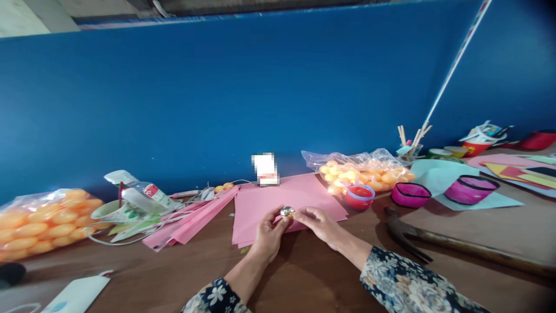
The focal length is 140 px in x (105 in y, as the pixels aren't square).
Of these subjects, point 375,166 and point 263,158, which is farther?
point 263,158

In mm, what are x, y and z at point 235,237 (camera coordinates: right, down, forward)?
(-114, 265, 342)

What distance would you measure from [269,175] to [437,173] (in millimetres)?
540

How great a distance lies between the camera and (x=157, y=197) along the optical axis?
41.1 centimetres

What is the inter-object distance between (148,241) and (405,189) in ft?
2.38

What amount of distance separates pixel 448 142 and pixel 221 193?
0.96 m

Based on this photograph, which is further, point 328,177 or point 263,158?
point 263,158

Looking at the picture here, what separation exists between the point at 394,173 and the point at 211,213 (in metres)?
0.58

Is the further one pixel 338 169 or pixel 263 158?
pixel 263 158

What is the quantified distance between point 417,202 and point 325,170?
0.25 meters

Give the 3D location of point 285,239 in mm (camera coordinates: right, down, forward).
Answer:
(11, 261, 329)

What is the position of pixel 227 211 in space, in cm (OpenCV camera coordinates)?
(-16.8, 22.6, 42.8)

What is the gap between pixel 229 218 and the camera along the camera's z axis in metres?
0.40

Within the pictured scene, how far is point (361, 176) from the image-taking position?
1.404ft

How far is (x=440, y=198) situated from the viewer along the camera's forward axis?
38.7 cm

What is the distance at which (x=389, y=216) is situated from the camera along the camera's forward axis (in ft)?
1.11

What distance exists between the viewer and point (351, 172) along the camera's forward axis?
1.396 ft

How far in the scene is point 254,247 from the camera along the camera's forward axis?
0.876 feet

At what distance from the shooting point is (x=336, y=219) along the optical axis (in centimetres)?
35.7

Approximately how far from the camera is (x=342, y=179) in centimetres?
43.5

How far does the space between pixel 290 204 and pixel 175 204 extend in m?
0.39
